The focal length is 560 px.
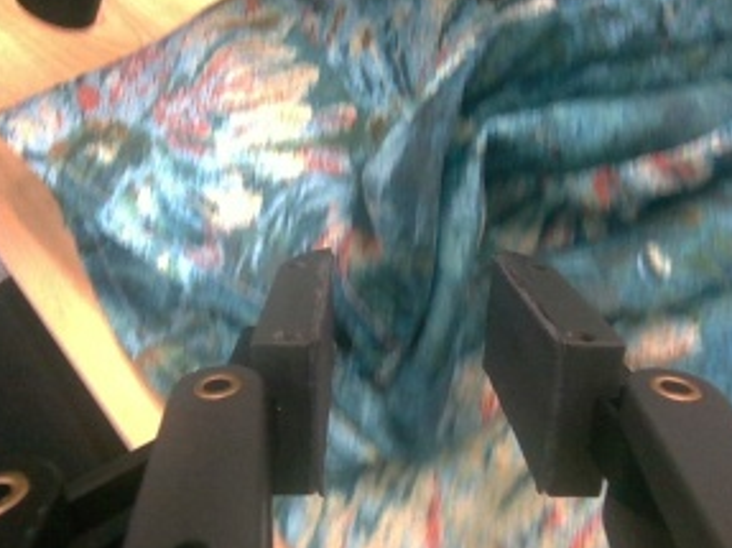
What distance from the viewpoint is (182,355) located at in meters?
0.16

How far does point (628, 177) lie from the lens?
163 millimetres

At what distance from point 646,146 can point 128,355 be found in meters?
0.17

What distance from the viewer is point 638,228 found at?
16.0 centimetres

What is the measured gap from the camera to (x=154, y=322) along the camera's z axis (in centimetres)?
16.8

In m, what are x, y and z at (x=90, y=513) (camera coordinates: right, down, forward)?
(-0.031, 0.027, 0.062)

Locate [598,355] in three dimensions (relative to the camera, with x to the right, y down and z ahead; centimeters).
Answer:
(3.0, 1.1, 7.2)

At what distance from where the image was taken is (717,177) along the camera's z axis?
16.4cm

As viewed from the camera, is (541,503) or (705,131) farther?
(705,131)

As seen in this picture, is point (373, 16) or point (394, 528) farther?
point (373, 16)

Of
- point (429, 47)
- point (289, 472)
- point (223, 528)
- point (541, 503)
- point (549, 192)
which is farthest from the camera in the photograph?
point (429, 47)

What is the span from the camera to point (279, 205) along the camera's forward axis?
178mm

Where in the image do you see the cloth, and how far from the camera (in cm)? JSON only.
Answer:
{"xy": [651, 151], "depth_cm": 16.6}

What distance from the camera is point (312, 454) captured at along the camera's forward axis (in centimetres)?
7.6

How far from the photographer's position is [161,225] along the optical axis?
0.18 metres

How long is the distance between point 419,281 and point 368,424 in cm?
4.0

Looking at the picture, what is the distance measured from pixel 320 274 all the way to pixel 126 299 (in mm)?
100

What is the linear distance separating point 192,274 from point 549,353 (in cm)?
12.2
